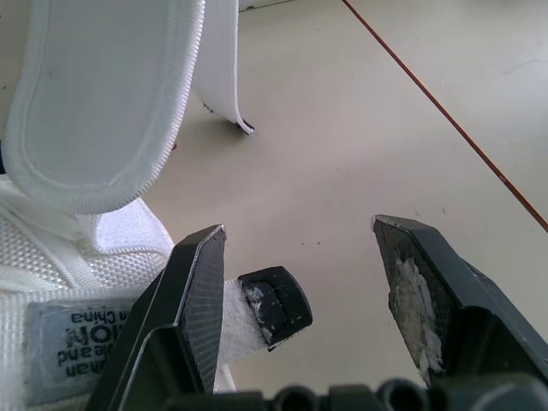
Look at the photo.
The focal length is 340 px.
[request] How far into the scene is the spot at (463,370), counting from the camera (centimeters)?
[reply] Somewhere near 6.4 centimeters.
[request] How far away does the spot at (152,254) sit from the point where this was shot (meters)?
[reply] Its depth is about 0.106 meters.
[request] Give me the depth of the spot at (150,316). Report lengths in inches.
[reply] Roughly 2.5 inches from the viewpoint.
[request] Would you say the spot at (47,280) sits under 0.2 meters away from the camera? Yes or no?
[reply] yes
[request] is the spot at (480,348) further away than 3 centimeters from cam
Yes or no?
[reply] yes
